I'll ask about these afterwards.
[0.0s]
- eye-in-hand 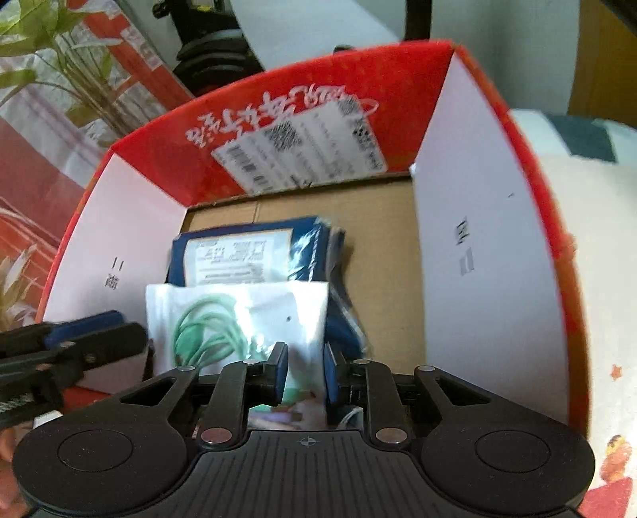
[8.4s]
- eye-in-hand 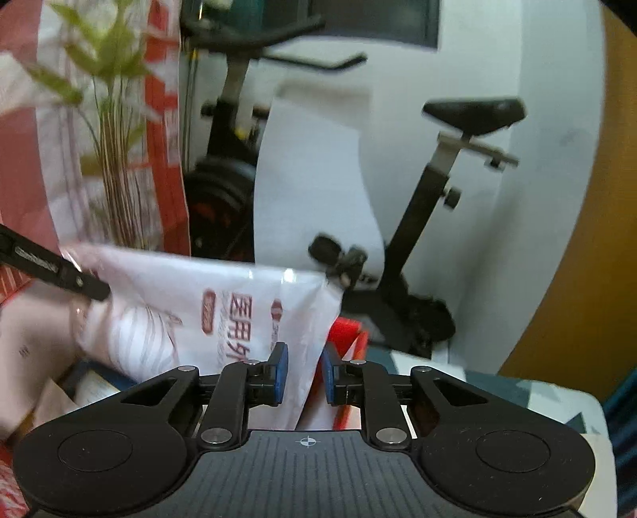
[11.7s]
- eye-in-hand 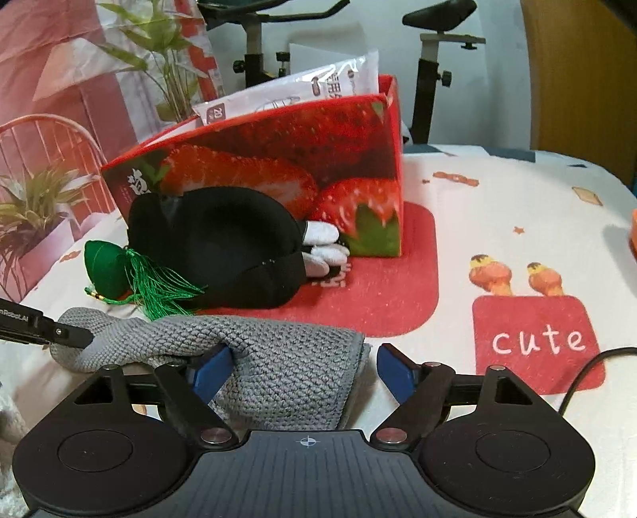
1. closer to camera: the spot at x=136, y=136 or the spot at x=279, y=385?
the spot at x=279, y=385
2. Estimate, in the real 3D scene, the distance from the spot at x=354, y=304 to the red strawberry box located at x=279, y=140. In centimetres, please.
12 cm
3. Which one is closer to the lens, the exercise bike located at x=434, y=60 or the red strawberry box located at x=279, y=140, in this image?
the red strawberry box
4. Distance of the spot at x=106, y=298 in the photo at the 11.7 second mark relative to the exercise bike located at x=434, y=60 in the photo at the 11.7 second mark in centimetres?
94 cm
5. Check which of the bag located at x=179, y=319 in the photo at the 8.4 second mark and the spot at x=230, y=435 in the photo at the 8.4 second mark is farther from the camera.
the bag located at x=179, y=319 in the photo at the 8.4 second mark
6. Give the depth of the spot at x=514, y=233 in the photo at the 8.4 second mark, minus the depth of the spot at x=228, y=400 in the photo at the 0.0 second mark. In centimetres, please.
54 cm
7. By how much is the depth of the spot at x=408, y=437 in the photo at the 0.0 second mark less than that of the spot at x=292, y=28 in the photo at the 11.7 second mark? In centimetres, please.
83 cm
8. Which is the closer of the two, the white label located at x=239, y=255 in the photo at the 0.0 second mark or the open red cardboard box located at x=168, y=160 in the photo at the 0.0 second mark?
the white label
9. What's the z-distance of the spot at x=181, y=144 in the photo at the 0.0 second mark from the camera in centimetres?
22 cm
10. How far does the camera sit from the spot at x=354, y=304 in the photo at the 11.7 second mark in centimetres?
20 cm
